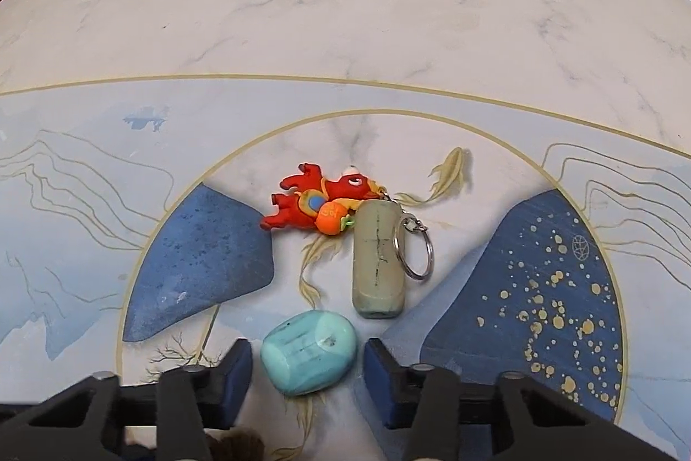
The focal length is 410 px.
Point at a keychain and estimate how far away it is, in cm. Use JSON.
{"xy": [380, 269], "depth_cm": 16.7}
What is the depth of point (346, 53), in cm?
24.6
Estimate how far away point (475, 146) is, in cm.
20.4
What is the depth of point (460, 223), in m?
0.188
